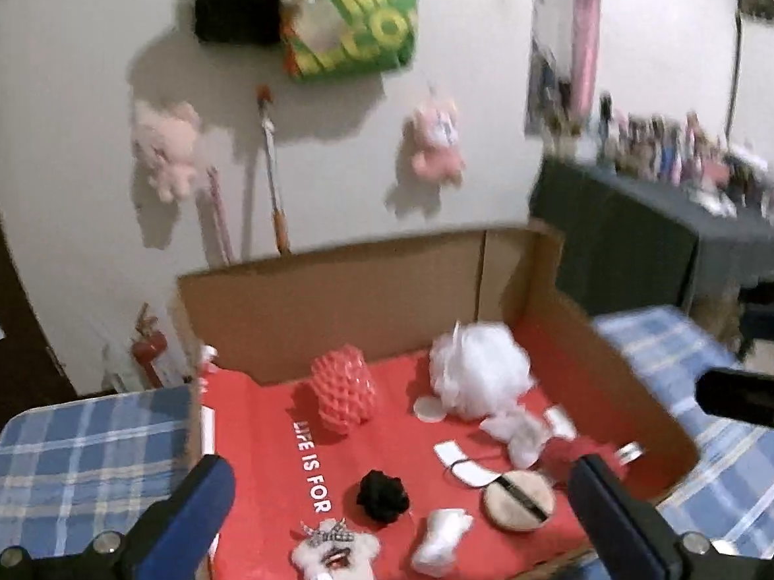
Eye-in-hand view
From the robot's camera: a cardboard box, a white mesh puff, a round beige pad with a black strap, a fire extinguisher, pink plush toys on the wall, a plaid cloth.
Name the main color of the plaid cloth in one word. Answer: Blue
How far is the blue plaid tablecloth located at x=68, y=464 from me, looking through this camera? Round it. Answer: About 12 inches
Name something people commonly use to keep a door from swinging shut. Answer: A doorstop
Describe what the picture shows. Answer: An open cardboard box holding assorted small soft items sits on a plaid cloth, with plush toys hanging on the wall behind and a cluttered table to the right.
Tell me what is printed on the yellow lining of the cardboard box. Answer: The lining is red; it reads "LIFE IS FOR".
